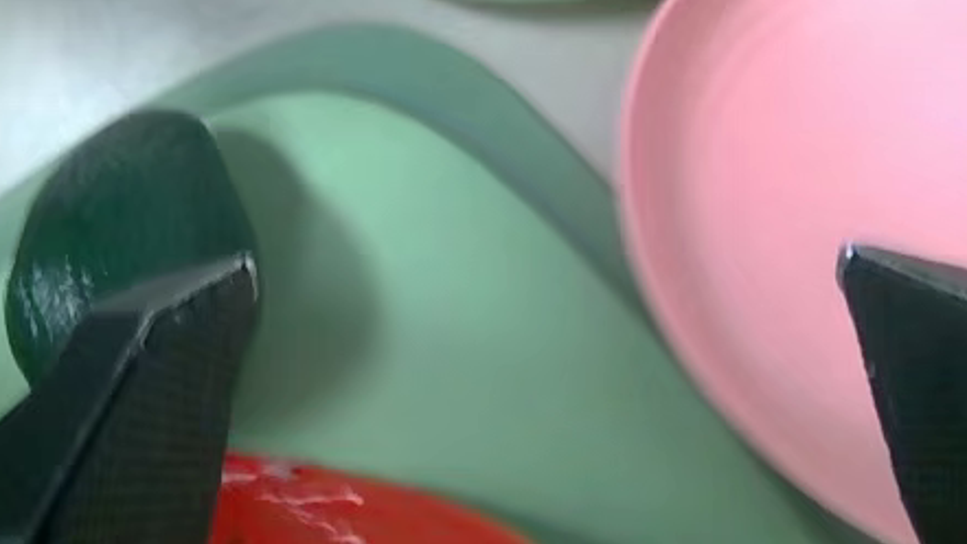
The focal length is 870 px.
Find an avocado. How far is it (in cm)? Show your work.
Position in the image: (137, 207)
Opposite edges: (6, 292), (224, 166)
Size in pixels = sqrt((224 - 6)^2 + (292 - 166)^2) = 252 px
Actual size: about 5.6 cm
Depth = focal length * actual size / size in pixels = 870 * 5.6 / 252 = 19.3 cm
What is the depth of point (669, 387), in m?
0.20
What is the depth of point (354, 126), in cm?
24.7
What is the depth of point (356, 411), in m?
0.21
